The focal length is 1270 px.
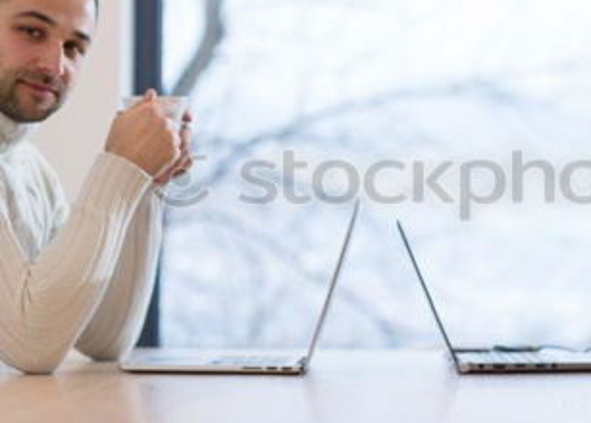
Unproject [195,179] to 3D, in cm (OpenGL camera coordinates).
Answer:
(-27, 9, -354)

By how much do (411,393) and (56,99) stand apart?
0.91 metres

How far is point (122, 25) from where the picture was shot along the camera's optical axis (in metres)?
3.32

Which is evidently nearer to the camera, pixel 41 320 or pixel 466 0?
pixel 41 320

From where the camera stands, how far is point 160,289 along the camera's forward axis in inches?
137

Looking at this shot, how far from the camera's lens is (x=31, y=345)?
160cm

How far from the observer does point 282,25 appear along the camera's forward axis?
349 centimetres

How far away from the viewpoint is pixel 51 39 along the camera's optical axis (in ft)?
6.70

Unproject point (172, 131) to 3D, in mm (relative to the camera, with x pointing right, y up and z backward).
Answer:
(-170, 112, -1806)

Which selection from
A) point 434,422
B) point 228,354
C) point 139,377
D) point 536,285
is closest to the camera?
point 434,422

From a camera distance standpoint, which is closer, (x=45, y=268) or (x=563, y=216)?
(x=45, y=268)

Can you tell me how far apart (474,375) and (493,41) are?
78.5 inches

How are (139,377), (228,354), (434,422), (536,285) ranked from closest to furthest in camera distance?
(434,422)
(139,377)
(228,354)
(536,285)

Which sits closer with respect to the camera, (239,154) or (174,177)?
(174,177)

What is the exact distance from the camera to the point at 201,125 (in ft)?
11.5

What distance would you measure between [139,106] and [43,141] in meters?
1.47

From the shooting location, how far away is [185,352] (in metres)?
2.14

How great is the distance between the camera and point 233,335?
3.50 metres

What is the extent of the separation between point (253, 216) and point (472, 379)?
2.04 m

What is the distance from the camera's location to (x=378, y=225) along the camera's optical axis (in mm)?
3502

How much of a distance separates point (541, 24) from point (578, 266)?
675 millimetres

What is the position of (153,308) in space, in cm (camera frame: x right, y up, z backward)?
(-38, -26, -346)

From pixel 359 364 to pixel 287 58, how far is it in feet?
5.95
